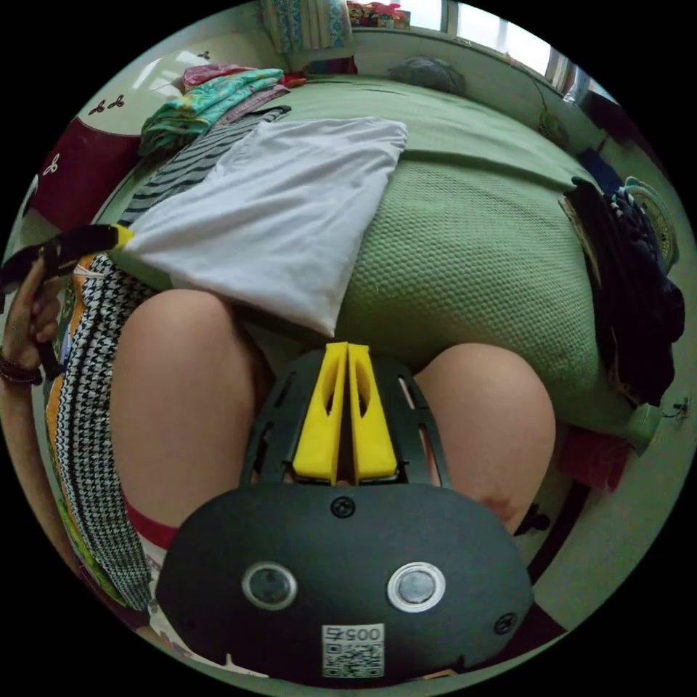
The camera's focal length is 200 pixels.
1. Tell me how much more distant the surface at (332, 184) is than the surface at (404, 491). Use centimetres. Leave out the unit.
15.0
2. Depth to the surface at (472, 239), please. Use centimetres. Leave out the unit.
17.2
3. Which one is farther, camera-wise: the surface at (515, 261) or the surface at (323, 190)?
surface at (323, 190)
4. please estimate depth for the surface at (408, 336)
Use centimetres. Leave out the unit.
19.5
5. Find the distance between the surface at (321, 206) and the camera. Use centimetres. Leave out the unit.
18.9
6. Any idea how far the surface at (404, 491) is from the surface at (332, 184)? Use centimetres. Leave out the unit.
28.8
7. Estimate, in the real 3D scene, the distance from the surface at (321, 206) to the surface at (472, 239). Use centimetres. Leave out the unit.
16.5
